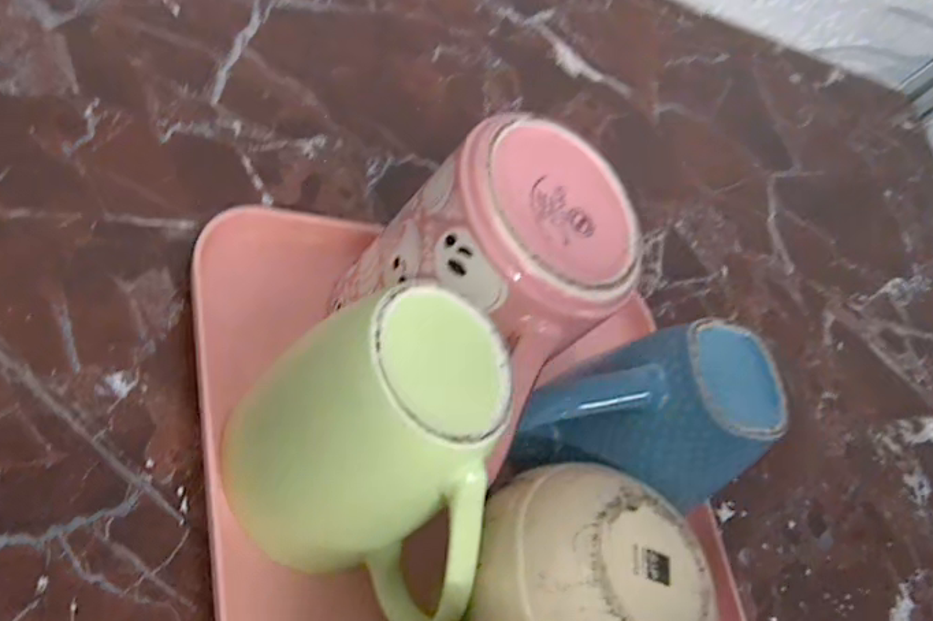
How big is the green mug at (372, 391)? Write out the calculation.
Real span ≈ 10.8 cm
Opposite edges: (335, 569), (395, 288)
Span in the image = √((395 − 335)² + (569 − 288)²) = 287 px
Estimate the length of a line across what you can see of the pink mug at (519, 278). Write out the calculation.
Real span ≈ 8.1 cm
Opposite edges: (420, 190), (583, 334)
Span in the image = √((583 − 420)² + (334 − 190)²) = 217 px
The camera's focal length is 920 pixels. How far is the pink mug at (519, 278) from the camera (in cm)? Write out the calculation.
Depth = focal length × real span / span in the image = 920 × 8.1 / 217 = 34.3 cm
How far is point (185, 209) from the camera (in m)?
0.42
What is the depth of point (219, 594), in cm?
34.1
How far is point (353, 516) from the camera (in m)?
0.33
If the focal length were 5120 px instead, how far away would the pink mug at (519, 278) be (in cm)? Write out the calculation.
Depth = focal length × real span / span in the image = 5120 × 8.1 / 217 = 191.1 cm
